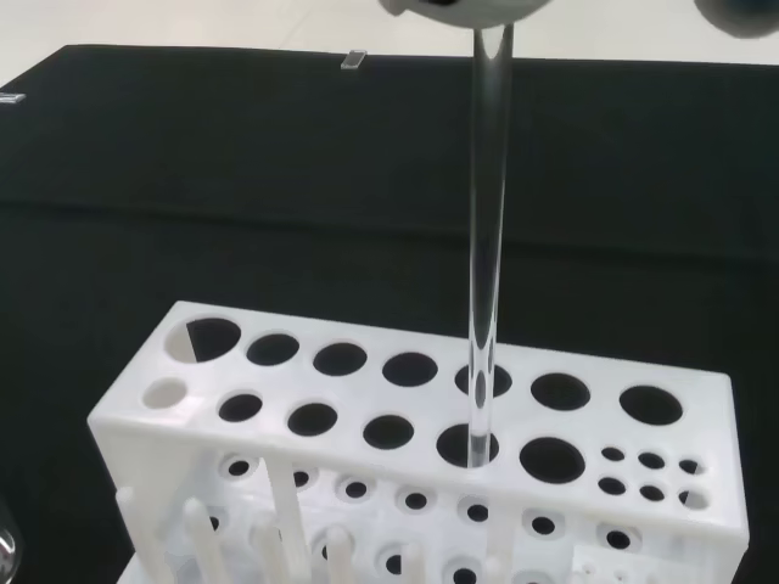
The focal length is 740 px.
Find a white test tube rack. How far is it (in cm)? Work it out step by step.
Pixel: (402, 420)
Endpoints: (97, 443), (737, 443)
Size in pixels = 737 - 97 = 640 px
True size ≈ 22.8 cm
Distance = focal length · true size / size in pixels = 740 · 22.8 / 640 = 26.4 cm
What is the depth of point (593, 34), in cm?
88.8
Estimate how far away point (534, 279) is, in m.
0.476
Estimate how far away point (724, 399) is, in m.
0.265
